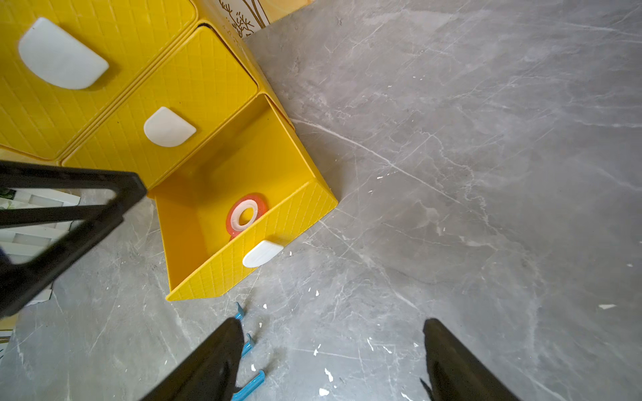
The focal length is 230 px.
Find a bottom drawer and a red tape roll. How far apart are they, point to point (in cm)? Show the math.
Bottom drawer: at (255, 157), depth ≈ 32.1 cm
Red tape roll: at (252, 201), depth ≈ 28.6 cm
Offset in the image plane ≈ 5.8 cm
Depth offset = 32.1 − 28.6 = 3.5 cm
Distance = √(offset in the image plane² + depth offset²) = √(5.8² + 3.5²) = 6.8 cm
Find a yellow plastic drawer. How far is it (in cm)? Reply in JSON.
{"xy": [201, 84], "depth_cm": 21.4}
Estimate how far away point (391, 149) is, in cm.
25.1
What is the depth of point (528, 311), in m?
0.169
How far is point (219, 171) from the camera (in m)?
0.339
